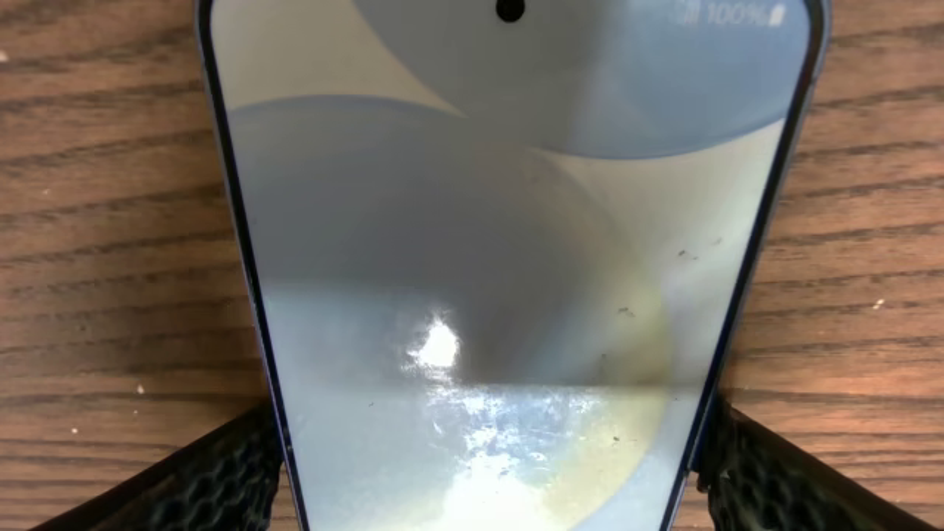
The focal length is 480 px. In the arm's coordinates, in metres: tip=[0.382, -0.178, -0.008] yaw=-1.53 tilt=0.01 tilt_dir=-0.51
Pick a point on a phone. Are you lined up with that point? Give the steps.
Phone: at (506, 157)
Going straight down, the gripper lands at: (468, 436)
Error right in the picture: about 0.004 m
Error up in the picture: about 0.058 m
Picture right, in the arm's axes = (cos(yaw), sin(yaw)) = (cos(-1.53), sin(-1.53)) = (0.041, -0.999)
Picture up, in the arm's axes = (-sin(yaw), cos(yaw)) = (0.999, 0.041)
Move = error right * picture right + error up * picture up = 0.004 * (0.041, -0.999) + 0.058 * (0.999, 0.041) = (0.058, -0.002) m
New position = tip + move = (0.382, -0.178) + (0.058, -0.002) = (0.440, -0.180) m
Distance to move = sqrt(0.058^2 + (-0.002)^2) = 0.058 m
Lined up (within 0.02 m)? 0.058 >= 0.02, so no
